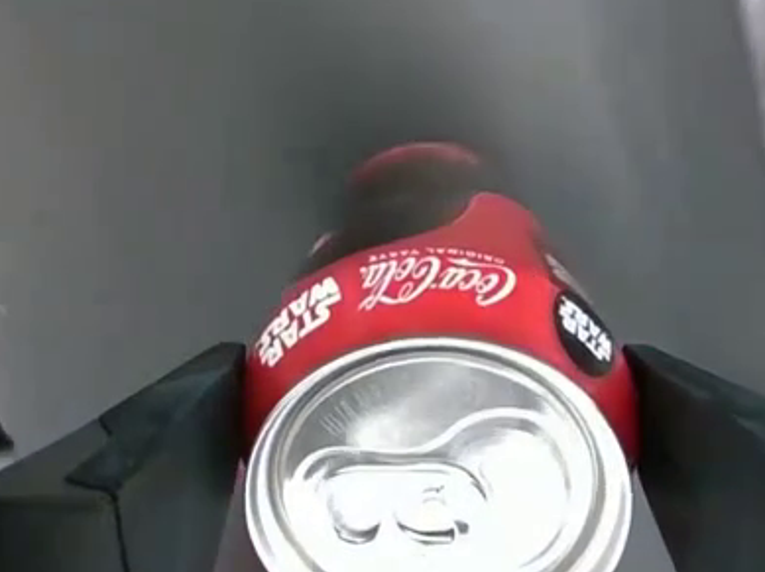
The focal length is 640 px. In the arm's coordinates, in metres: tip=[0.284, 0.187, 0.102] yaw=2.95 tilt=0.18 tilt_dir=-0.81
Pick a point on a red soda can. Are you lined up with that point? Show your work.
Red soda can: at (425, 321)
Spot straight below the gripper: (438, 362)
Offset right in the image: about -0.002 m
Offset up in the image: about 0.014 m
Image right, in the arm's axes = (cos(yaw), sin(yaw)) = (cos(2.95), sin(2.95)) = (-0.982, 0.190)
Image up, in the arm's axes = (-sin(yaw), cos(yaw)) = (-0.190, -0.982)
Move = offset right * image right + offset up * image up = -0.002 * (-0.982, 0.190) + 0.014 * (-0.190, -0.982) = (-0.001, -0.014) m
New position = tip + move = (0.284, 0.187) + (-0.001, -0.014) = (0.283, 0.173) m
Distance to move = sqrt((-0.001)^2 + (-0.014)^2) = 0.014 m
Lined up (within 0.02 m)? 0.014 < 0.02, so yes
